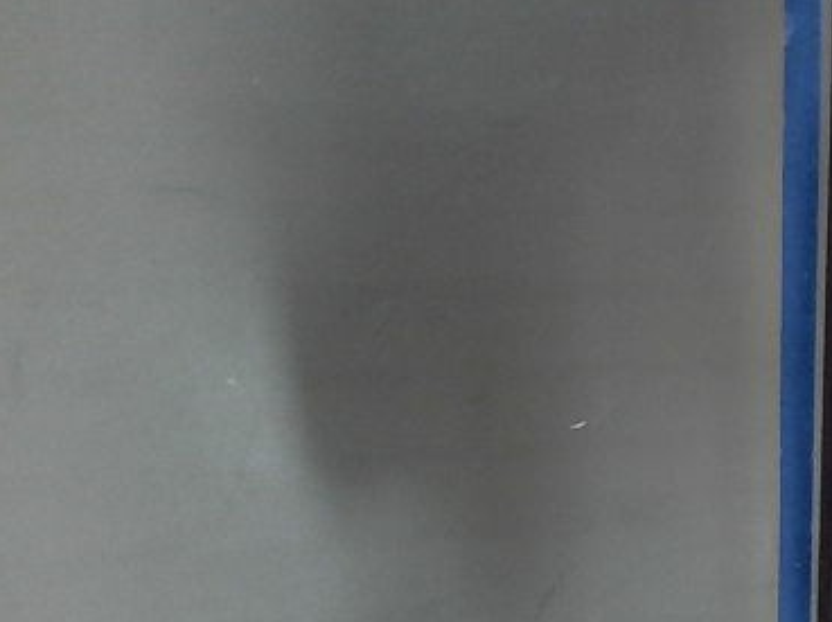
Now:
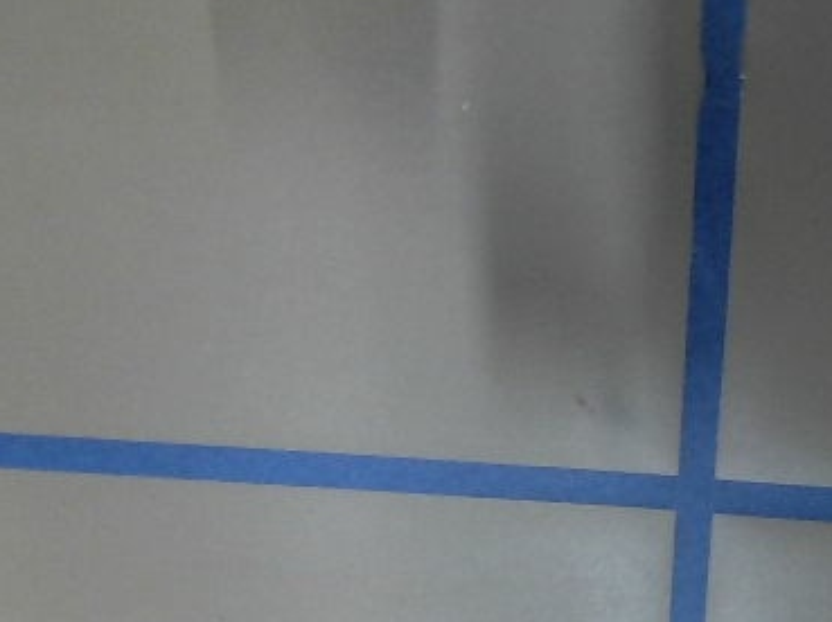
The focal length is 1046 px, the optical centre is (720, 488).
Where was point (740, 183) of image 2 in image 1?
out of view
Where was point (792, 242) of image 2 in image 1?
out of view
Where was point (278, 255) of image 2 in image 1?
out of view
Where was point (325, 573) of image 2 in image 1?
out of view
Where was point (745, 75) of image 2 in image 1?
out of view
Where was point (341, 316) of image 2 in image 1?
out of view
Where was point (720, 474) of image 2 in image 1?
out of view
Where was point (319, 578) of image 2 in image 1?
out of view
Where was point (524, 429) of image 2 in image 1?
out of view
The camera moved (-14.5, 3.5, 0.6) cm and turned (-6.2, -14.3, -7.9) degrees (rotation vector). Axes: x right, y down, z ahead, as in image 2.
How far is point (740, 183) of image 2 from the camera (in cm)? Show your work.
Match in image 1: out of view, so can't triangulate
Depth by eye ≈ 25.8 cm
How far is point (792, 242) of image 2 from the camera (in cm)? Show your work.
Match in image 1: out of view, so can't triangulate
Depth by eye ≈ 26.3 cm
